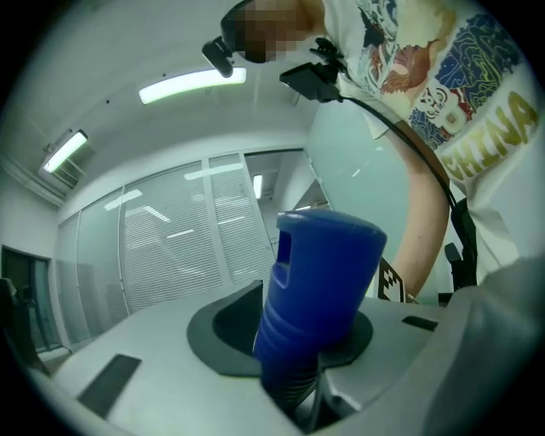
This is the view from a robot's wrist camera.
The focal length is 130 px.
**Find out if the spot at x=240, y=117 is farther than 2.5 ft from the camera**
Yes.

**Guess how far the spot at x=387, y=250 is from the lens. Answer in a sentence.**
The range from the camera to the spot at x=387, y=250 is 3.5 ft.

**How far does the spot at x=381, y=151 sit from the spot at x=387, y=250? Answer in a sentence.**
Taking depth into account, the spot at x=387, y=250 and the spot at x=381, y=151 are 3.2 ft apart.

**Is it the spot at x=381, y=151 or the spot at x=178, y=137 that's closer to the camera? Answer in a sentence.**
Comparing the spot at x=381, y=151 and the spot at x=178, y=137, the smaller distance from the camera belongs to the spot at x=381, y=151.

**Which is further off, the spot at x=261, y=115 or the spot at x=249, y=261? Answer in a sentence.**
Out of the spot at x=261, y=115 and the spot at x=249, y=261, the one further from the camera is the spot at x=261, y=115.

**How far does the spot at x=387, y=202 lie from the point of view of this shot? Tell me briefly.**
The spot at x=387, y=202 is at a depth of 3.2 ft.

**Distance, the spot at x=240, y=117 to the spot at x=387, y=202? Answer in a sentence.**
The estimated distance from the spot at x=387, y=202 to the spot at x=240, y=117 is 7.9 ft.

